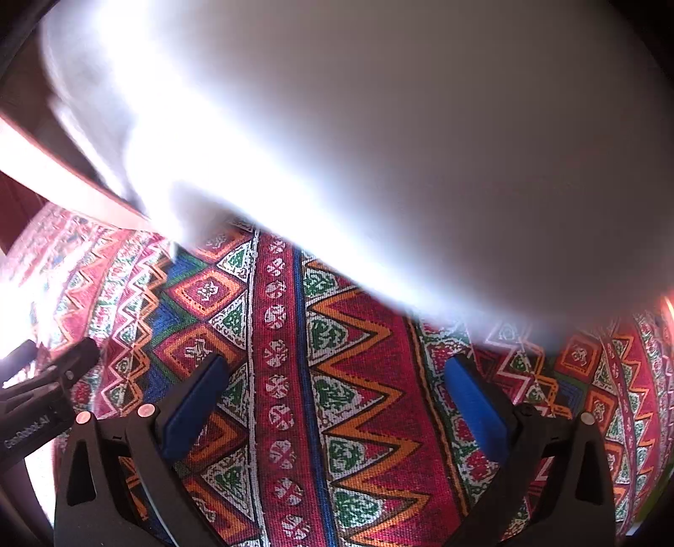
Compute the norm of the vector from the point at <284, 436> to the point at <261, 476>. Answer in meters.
0.021 meters.
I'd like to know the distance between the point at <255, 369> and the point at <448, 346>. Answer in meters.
0.093 meters.
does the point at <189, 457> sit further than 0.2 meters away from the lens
Nope.
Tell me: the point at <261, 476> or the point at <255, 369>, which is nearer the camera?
The point at <261, 476>.
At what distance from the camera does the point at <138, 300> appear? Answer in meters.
0.128 meters.
